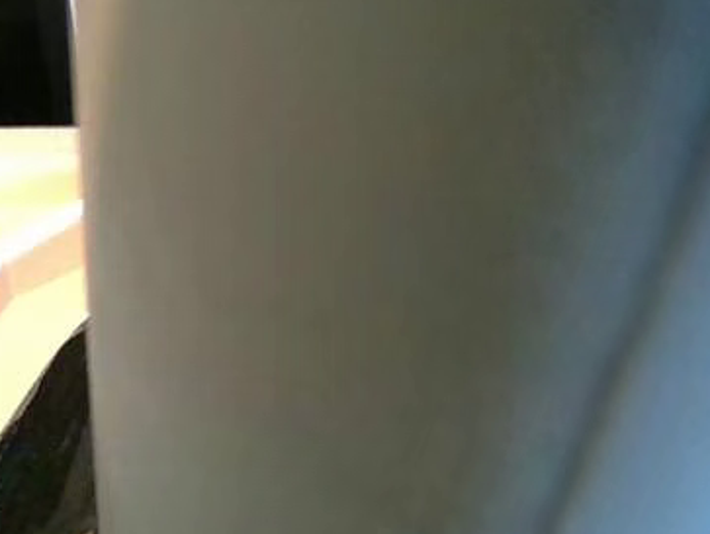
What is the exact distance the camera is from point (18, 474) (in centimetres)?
6.4

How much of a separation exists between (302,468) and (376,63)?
0.097 feet

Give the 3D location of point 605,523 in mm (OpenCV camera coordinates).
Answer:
(17, 18, 58)

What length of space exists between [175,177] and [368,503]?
27 mm

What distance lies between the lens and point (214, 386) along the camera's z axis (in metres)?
0.058

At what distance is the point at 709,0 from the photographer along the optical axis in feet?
0.149

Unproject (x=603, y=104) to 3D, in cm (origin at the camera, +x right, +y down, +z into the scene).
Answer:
(1.4, -1.0, 4.8)

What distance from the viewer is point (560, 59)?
0.047m

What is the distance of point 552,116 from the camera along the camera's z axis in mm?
48

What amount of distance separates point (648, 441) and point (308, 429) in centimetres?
2.3

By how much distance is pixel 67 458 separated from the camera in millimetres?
67

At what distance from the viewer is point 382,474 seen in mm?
57

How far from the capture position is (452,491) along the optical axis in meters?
0.057

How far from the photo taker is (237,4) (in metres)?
0.047

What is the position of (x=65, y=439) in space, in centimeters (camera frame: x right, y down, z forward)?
(-2.6, 1.5, 6.8)
